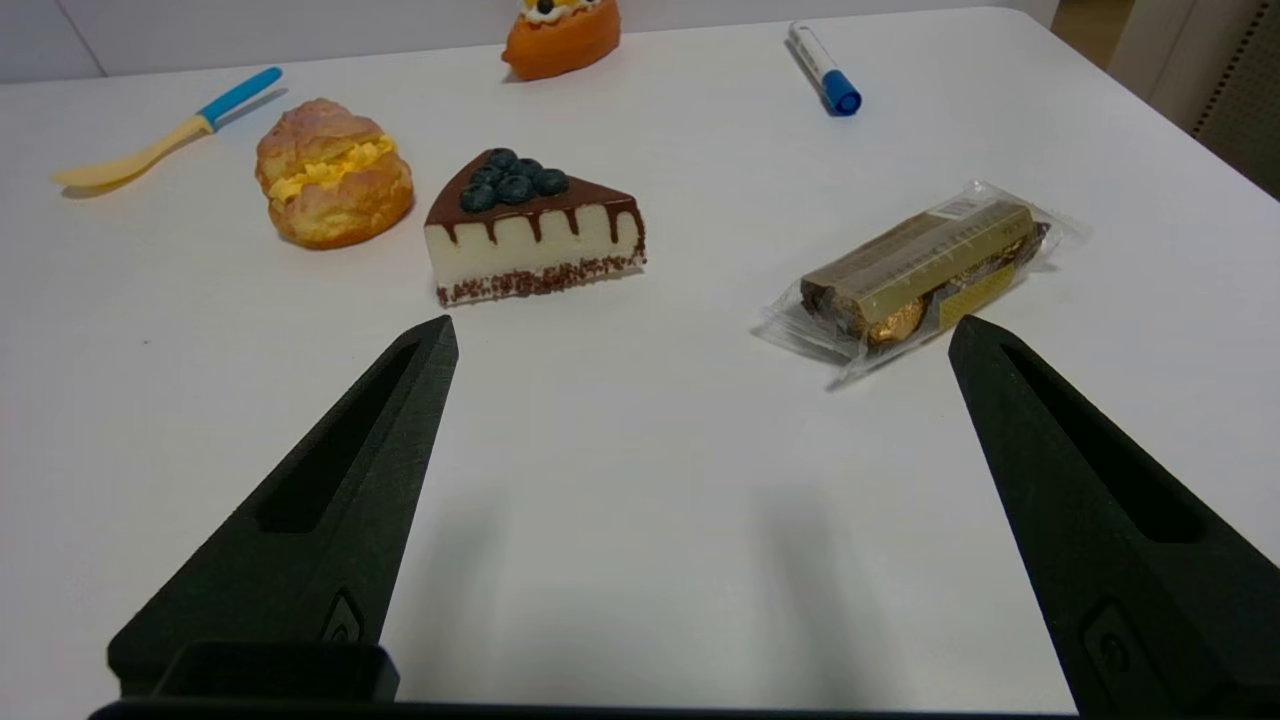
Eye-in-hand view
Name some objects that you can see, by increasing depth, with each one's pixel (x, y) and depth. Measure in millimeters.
- packaged gold chocolates: [910, 283], 237 mm
- chocolate cake slice: [506, 224], 281 mm
- orange pastry: [329, 176], 335 mm
- blue whiteboard marker: [841, 96], 407 mm
- yellow spatula: [126, 168], 430 mm

